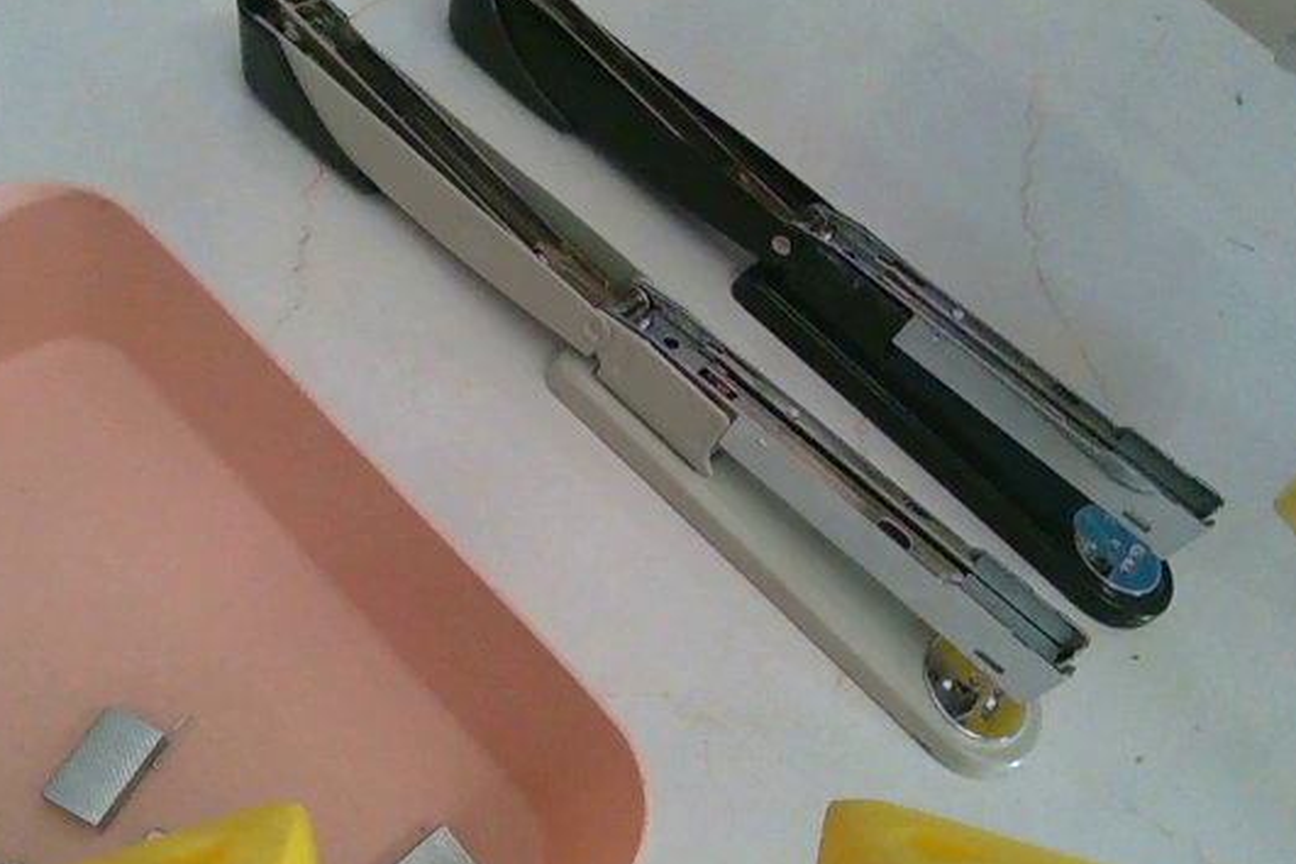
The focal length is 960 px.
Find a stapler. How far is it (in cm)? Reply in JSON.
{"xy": [1070, 484], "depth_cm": 26.2}
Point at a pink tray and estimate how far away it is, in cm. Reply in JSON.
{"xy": [50, 472], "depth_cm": 20.5}
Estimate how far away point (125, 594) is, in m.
0.197
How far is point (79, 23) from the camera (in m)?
0.279
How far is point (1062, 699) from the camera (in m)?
0.249
